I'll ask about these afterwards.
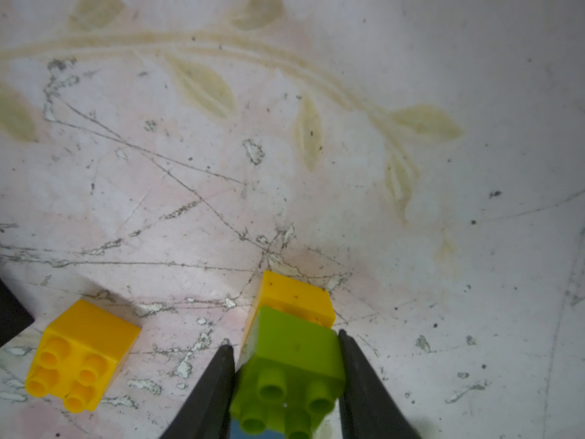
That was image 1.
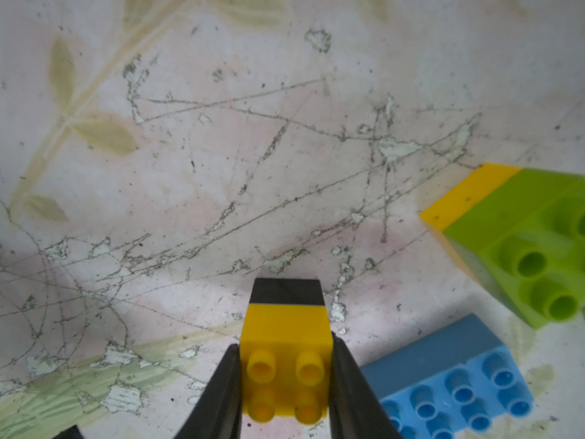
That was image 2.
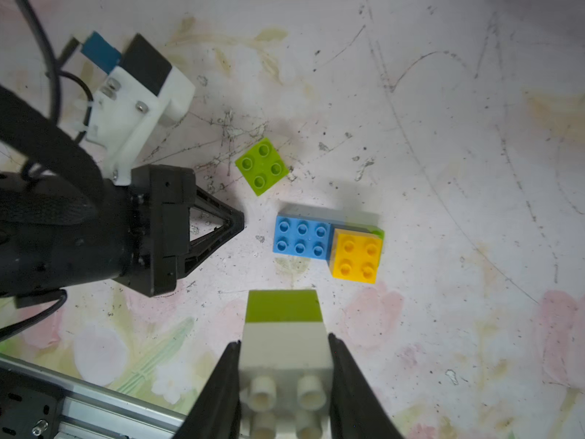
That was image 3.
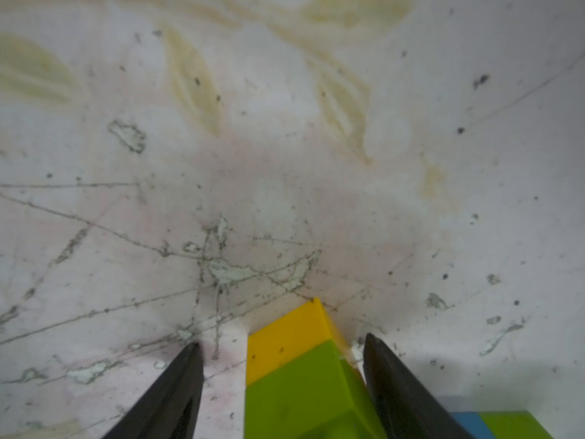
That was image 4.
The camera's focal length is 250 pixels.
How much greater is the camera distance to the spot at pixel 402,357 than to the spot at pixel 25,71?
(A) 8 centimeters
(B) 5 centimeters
B
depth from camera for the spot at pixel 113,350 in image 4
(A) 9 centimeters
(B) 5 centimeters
A
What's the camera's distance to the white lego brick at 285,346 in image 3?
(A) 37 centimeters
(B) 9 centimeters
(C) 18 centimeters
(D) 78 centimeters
B
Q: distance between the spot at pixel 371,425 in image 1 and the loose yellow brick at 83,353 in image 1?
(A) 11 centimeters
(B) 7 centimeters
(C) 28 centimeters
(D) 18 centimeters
A
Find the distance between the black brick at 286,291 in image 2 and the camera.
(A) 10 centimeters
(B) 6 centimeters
A
